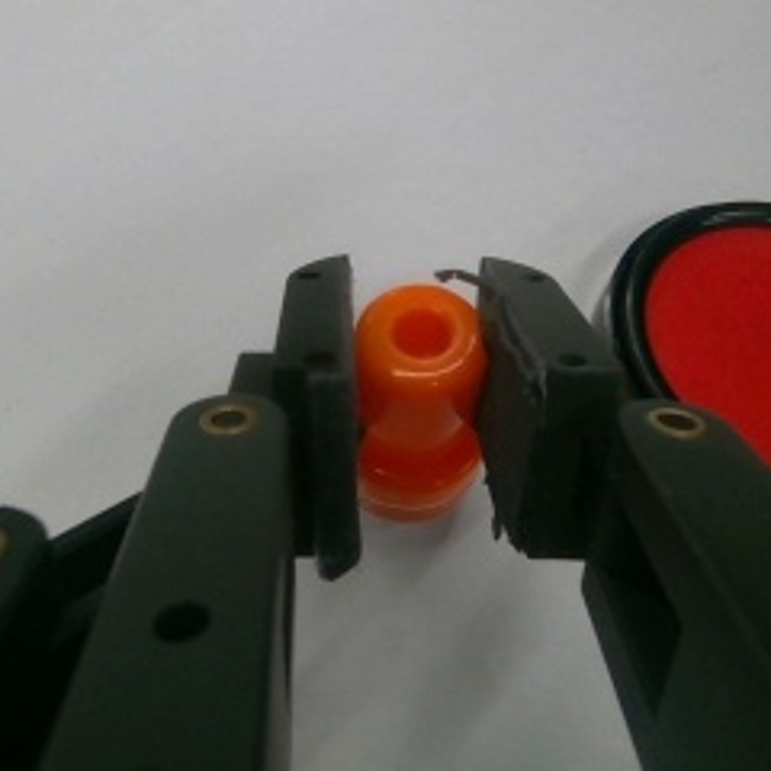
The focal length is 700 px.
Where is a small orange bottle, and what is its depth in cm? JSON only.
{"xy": [419, 348], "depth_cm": 10.6}
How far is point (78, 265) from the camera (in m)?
0.142
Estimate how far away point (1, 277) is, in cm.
14.0
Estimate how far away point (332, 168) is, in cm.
15.8
